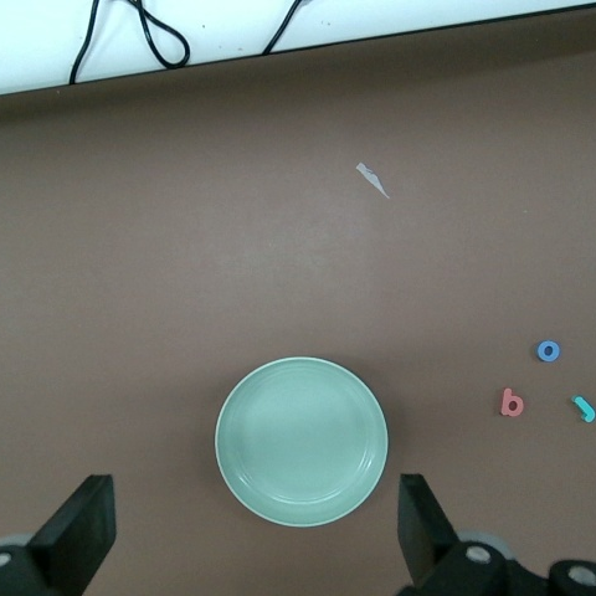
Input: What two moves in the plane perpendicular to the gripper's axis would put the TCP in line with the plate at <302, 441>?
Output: right by 2.6 cm, down by 13.7 cm
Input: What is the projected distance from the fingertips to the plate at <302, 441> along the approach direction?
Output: 39.6 cm
